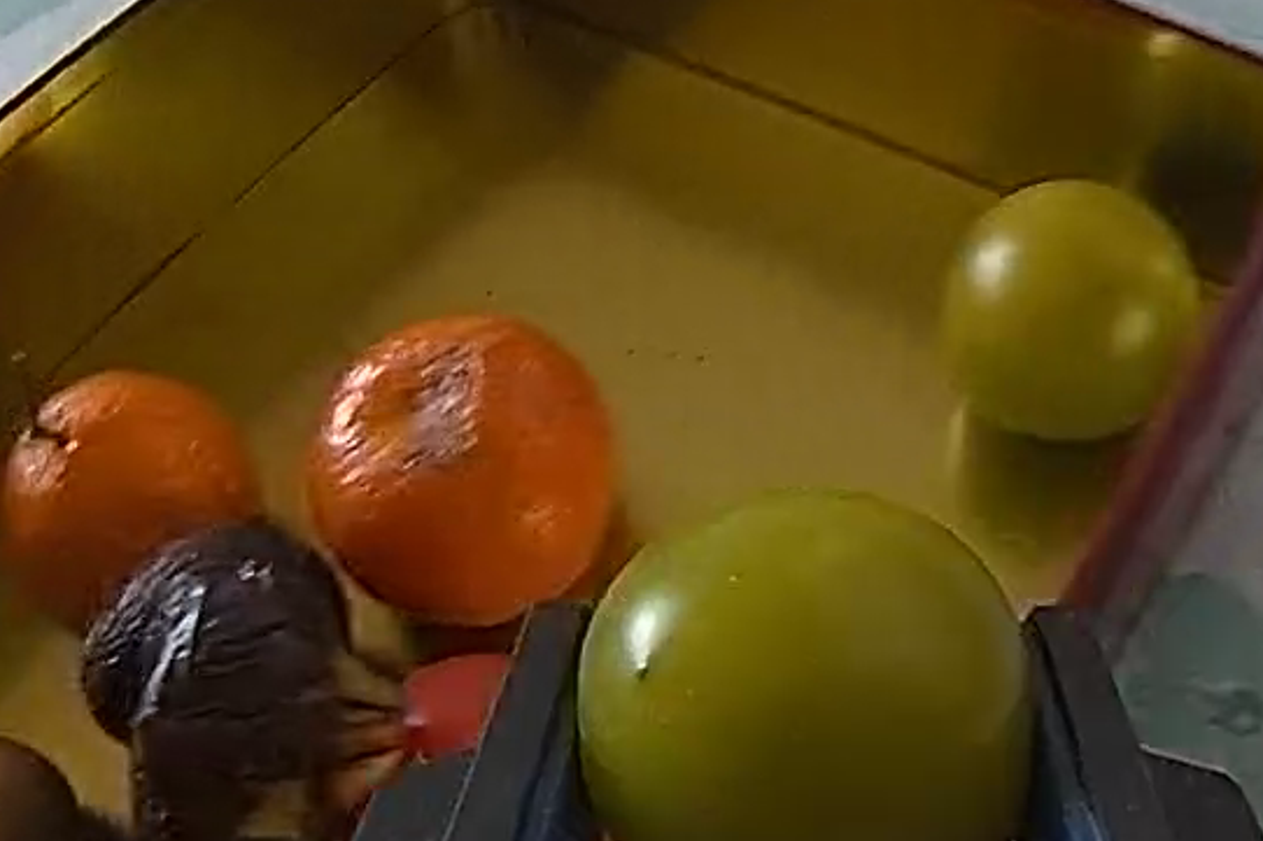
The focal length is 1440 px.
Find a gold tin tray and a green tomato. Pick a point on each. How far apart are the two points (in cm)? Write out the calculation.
Gold tin tray: at (702, 122), depth ≈ 25.7 cm
Green tomato: at (807, 732), depth ≈ 9.8 cm
Gap in the image plane ≈ 6.3 cm
Depth gap = 25.7 − 9.8 = 15.9 cm
Total distance = √(gap in the image plane² + depth gap²) = √(6.3² + 15.9²) = 17.1 cm
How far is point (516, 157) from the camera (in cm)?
25.5
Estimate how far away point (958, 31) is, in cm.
21.8
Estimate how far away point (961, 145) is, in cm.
23.6
